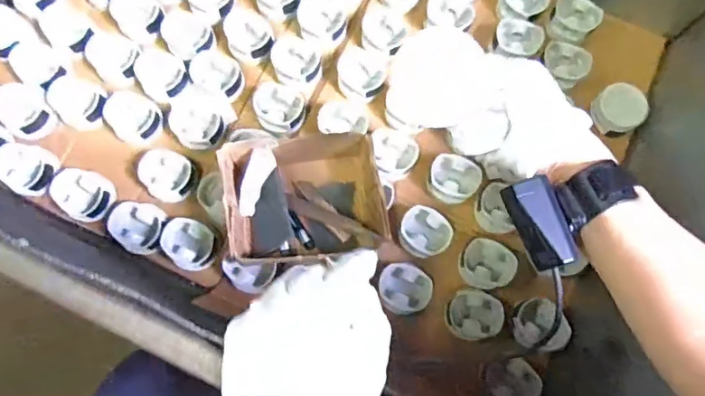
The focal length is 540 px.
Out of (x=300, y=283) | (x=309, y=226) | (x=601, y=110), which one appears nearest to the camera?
(x=300, y=283)

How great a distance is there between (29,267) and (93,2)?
66.5 centimetres

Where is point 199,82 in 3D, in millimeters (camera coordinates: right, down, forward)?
(-242, -182, 845)

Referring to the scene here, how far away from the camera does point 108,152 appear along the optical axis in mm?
847

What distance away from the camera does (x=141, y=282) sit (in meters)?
0.922

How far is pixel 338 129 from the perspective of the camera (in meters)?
0.835

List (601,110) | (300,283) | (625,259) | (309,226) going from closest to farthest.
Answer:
(300,283)
(625,259)
(309,226)
(601,110)

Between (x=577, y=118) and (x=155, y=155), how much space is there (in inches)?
24.08

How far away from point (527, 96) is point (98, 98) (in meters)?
0.690

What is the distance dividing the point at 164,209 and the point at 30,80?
29.1 cm

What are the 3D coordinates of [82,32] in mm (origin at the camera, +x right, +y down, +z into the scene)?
(-436, -268, 865)

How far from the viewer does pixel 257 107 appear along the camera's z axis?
2.741 ft

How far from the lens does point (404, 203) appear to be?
84.2 cm

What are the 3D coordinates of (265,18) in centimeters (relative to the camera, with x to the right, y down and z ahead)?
(-14.4, -29.5, 88.1)

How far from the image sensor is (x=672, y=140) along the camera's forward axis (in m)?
0.795

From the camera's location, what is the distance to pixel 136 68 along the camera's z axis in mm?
851

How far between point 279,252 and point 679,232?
0.488 m

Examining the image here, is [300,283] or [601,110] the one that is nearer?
[300,283]

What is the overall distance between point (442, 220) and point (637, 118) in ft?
1.150

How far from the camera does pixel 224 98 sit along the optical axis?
856mm

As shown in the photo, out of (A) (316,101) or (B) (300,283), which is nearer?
(B) (300,283)

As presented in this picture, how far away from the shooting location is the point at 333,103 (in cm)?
84.8

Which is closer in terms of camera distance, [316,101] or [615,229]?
[615,229]
